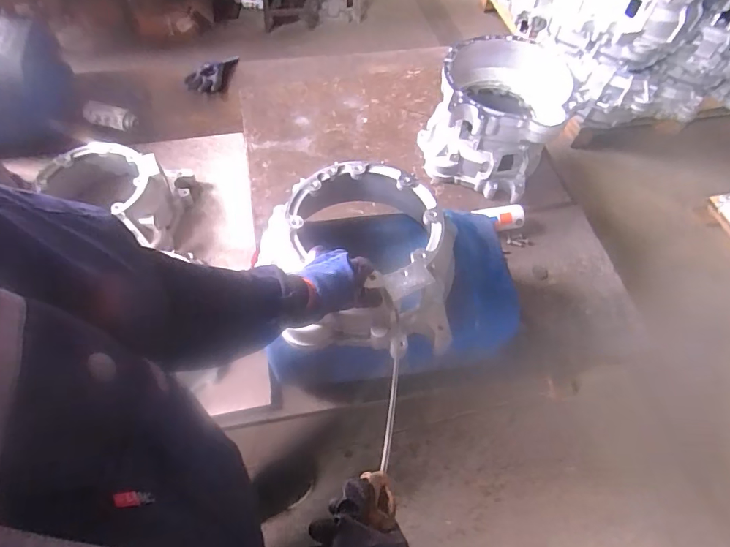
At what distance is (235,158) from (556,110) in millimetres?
890

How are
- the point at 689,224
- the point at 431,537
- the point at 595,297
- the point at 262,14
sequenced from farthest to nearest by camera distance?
the point at 262,14 → the point at 689,224 → the point at 431,537 → the point at 595,297

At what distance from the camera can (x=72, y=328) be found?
205 mm

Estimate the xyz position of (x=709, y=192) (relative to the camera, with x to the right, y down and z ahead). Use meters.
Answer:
(1.380, -0.323, 1.750)

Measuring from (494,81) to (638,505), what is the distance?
1219mm

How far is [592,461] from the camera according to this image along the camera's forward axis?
1.265 meters

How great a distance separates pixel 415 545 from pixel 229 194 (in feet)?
3.366

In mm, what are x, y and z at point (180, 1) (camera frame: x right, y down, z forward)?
(-859, -1263, 2034)

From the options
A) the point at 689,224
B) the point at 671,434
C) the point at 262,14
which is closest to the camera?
the point at 671,434

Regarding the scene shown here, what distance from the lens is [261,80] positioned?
4.615 ft

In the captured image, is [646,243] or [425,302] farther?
[646,243]

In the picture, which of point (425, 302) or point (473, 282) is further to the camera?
point (473, 282)

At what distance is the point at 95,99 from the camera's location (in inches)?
48.16

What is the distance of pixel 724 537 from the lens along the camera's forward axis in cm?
115.3

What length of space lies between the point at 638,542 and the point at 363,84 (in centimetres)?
152.2

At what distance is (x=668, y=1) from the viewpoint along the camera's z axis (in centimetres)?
133.4

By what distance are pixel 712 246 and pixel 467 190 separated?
46.62 inches

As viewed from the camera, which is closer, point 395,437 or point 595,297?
point 595,297

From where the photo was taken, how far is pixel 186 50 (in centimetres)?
213.2

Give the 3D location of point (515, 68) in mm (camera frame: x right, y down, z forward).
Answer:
(395, -540, 1151)

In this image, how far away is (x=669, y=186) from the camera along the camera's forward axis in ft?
5.874

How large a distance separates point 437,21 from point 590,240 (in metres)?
1.781

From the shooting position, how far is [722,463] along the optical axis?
49.37 inches
